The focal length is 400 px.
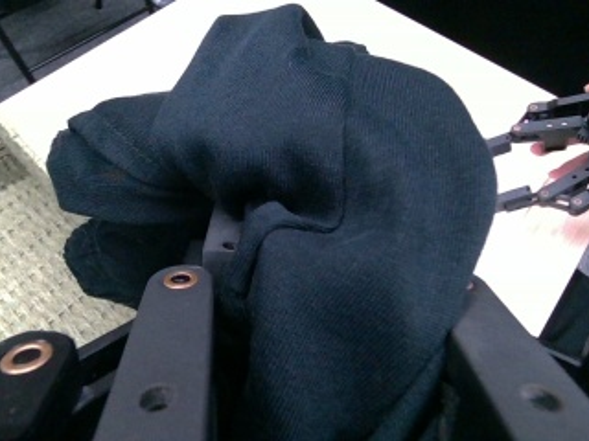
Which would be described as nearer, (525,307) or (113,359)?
(113,359)

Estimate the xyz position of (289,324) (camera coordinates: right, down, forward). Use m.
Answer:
(-0.001, 0.017, 0.067)

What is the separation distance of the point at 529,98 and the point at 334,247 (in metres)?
0.56

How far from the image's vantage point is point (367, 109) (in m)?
0.08

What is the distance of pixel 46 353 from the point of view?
0.06m

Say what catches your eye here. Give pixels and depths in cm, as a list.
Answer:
- cloth [323, 184]: 7.7 cm

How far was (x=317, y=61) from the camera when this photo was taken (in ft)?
0.28

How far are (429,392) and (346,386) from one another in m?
0.01

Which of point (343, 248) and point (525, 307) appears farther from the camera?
point (525, 307)

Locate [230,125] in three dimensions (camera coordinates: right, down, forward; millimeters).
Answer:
(-13, -19, 81)

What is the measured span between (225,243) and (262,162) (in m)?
0.02

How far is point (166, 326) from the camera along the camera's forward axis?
65 millimetres

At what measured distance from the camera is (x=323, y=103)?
3.15 inches

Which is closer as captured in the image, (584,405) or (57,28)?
(584,405)

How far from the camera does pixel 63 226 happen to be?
1.235ft

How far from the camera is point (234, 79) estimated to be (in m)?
0.09

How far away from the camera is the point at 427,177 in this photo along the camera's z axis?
7.3 cm
